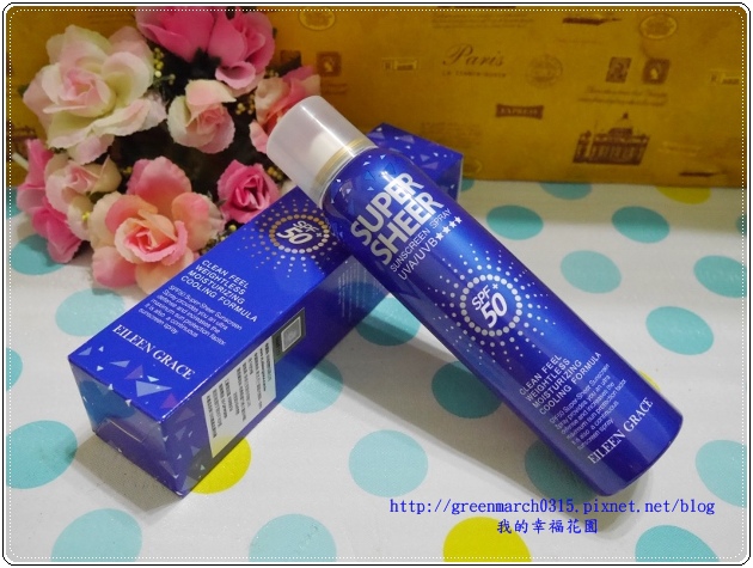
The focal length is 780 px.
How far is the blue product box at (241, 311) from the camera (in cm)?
35.5
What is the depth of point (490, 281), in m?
0.290
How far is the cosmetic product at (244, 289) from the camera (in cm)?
35.5
